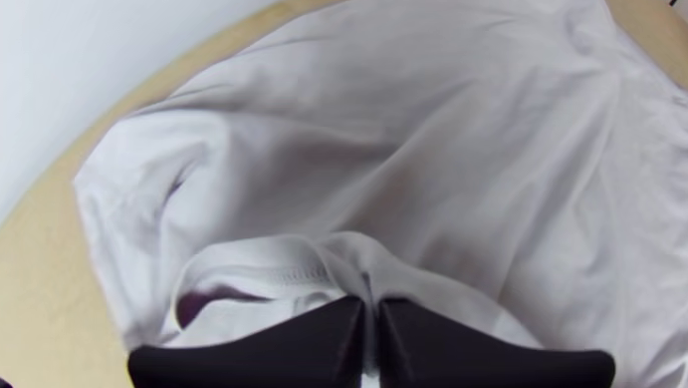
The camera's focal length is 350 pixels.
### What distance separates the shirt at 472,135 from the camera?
The camera sees the shirt at 472,135 at a depth of 9.2 inches.

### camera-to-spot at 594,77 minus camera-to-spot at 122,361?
The distance from the camera to the spot at 594,77 exceeds that to the spot at 122,361 by 2.6 inches.

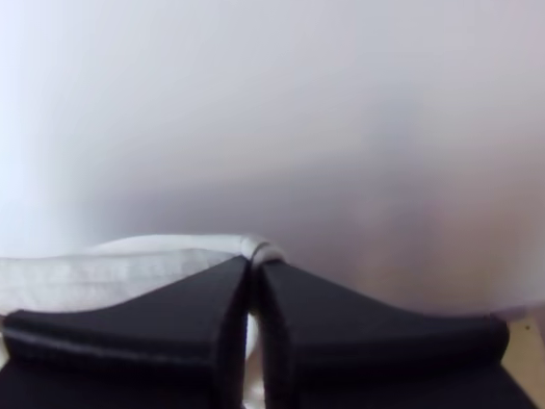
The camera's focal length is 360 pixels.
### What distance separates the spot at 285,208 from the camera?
The camera sees the spot at 285,208 at a depth of 19.3 inches.

